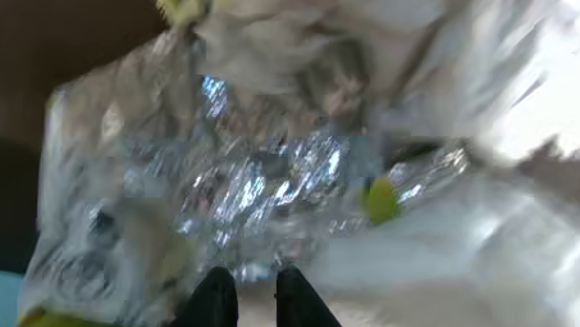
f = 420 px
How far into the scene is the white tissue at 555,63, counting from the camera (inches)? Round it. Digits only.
4
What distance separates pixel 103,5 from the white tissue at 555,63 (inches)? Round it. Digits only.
4
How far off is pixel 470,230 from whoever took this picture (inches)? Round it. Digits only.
4
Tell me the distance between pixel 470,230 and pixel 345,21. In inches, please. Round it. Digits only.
2
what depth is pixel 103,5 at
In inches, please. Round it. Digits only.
4
